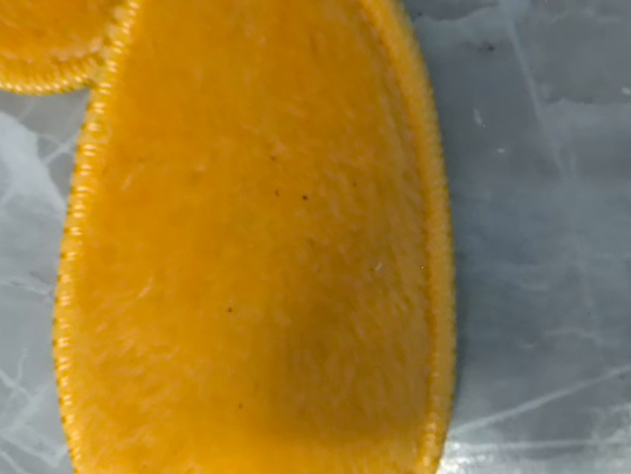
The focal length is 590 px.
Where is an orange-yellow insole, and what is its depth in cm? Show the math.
Position in the image: (253, 344)
Endpoints: (56, 329), (452, 329)
Span in the image = 452 − 56 = 396 px
Real span ≈ 8.2 cm
Distance = focal length × real span / span in the image = 590 × 8.2 / 396 = 12.2 cm
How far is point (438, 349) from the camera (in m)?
0.11
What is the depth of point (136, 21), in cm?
10.8
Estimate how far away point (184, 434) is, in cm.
12.1
